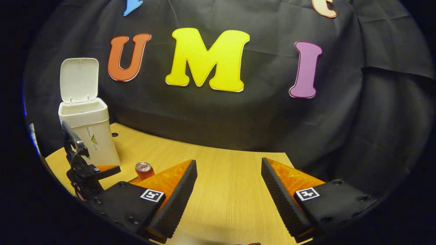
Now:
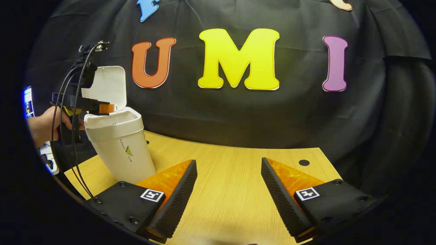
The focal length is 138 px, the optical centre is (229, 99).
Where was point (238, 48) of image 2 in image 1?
[207, 48]
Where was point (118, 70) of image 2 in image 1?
[93, 62]
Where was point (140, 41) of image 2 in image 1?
[119, 34]
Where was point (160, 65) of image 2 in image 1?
[134, 59]
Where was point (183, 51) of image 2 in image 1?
[157, 47]
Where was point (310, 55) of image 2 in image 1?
[279, 60]
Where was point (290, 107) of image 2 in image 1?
[253, 110]
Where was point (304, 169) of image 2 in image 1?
hidden
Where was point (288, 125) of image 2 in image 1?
[251, 127]
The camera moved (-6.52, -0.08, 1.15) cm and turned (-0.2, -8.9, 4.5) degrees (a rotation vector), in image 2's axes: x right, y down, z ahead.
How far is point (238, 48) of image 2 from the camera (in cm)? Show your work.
In image 1: (207, 48)
Lens distortion: too large to triangulate
Depth by eye ≈ 54.5 cm
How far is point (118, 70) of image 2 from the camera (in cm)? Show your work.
In image 1: (93, 62)
Lens distortion: too large to triangulate
Depth by eye ≈ 40.8 cm
